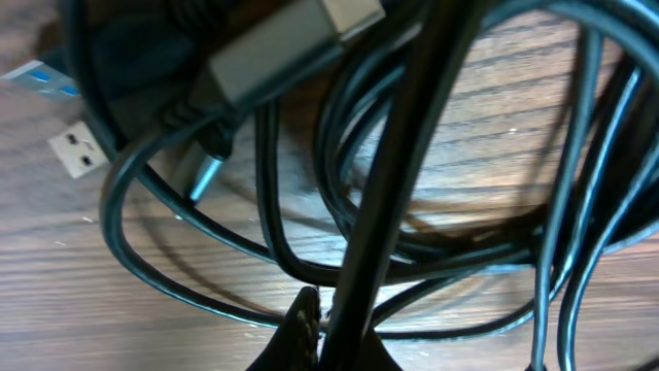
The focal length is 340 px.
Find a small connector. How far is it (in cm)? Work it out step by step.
Location: (74, 144)
Endpoints: (66, 131), (91, 171)
Size in pixels = √((91 − 66)² + (171 − 131)²) = 47 px
Physical size ≈ 1.3 cm
Depth = focal length × physical size / size in pixels = 340 × 1.3 / 47 = 9.4 cm
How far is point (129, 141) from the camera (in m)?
0.085
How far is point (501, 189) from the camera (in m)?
0.107
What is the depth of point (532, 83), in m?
0.084
